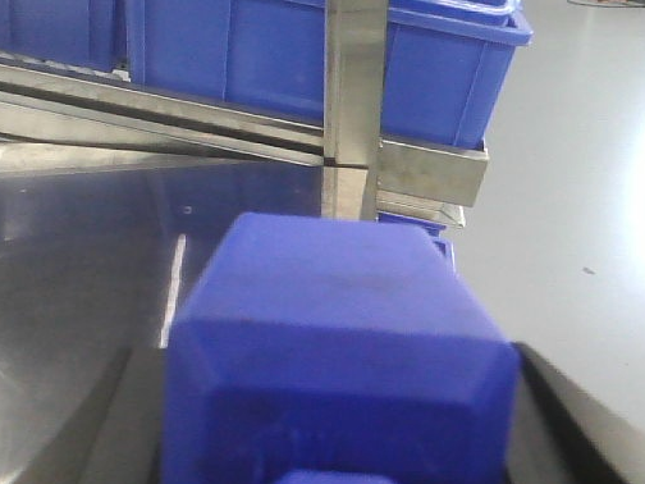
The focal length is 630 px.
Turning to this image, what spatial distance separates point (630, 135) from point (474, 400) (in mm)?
2827

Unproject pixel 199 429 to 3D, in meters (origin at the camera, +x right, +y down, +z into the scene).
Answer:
(-0.014, 0.021, 0.071)

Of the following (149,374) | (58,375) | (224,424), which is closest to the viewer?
(224,424)

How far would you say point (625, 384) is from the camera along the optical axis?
1.497 meters

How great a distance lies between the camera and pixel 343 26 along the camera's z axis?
0.615 meters

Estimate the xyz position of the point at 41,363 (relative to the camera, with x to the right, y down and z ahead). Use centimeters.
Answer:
(-19.5, 8.4, 44.5)

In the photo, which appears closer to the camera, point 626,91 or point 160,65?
point 160,65

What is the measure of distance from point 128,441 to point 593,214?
220.1 centimetres

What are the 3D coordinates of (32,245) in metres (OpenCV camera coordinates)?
(-0.256, 0.003, 0.561)

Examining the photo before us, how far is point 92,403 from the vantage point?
0.300 ft

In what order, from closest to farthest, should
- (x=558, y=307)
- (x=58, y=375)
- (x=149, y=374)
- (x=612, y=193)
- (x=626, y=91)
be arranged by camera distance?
(x=149, y=374) < (x=58, y=375) < (x=558, y=307) < (x=612, y=193) < (x=626, y=91)

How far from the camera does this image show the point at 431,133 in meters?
0.746

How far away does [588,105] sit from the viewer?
9.245ft

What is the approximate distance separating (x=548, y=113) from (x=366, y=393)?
9.571ft

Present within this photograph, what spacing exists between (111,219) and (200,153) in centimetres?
15.6

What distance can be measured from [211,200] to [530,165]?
6.394 ft

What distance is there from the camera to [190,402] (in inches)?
2.85

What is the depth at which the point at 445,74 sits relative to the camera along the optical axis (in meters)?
0.707

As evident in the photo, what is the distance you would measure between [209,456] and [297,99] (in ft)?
2.225

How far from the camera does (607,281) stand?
1803 mm

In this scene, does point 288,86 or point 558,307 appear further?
point 558,307

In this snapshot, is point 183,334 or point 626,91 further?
point 626,91

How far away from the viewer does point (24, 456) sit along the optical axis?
1.233 ft
